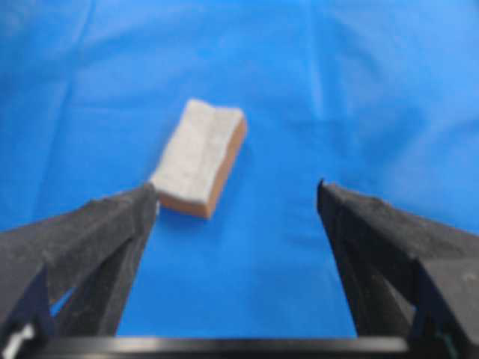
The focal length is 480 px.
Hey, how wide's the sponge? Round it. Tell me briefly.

The real width of the sponge is roughly 6 cm.

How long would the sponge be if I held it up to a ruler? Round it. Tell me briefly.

The overall length of the sponge works out to 11 cm.

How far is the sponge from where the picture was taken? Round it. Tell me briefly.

The sponge is at a depth of 42 cm.

